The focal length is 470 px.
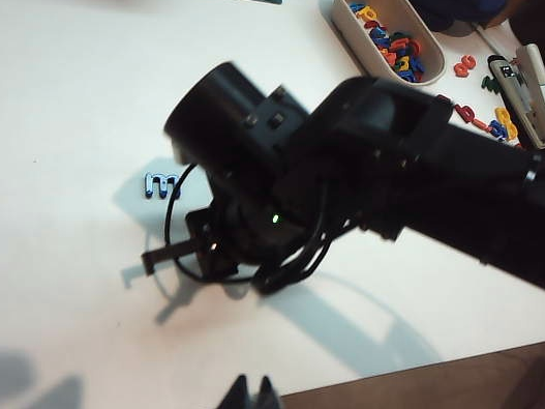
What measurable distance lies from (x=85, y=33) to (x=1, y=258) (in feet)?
0.830

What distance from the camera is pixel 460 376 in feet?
4.504

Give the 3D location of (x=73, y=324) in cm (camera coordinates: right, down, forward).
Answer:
(-16.6, 10.1, 40.5)

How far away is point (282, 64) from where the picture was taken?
59.9cm

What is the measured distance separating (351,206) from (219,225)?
0.162 meters

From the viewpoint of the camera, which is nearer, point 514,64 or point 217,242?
point 217,242

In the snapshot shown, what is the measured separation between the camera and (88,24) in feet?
1.709

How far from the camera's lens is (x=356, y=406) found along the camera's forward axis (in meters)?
1.231

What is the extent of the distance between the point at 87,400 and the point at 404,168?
0.322 meters

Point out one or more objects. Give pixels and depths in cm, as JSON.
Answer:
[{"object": "blue magnet", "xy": [161, 184], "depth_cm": 47.5}]

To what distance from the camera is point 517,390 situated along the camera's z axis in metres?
1.420

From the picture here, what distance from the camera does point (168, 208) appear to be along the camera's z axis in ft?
1.505

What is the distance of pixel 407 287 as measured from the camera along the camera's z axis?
0.536 metres

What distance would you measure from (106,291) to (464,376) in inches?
50.13

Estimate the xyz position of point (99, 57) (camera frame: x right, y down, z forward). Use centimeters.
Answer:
(-18.2, -15.5, 51.0)

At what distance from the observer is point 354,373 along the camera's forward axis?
473mm

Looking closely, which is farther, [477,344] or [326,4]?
[326,4]

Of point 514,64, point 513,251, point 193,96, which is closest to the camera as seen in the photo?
point 513,251
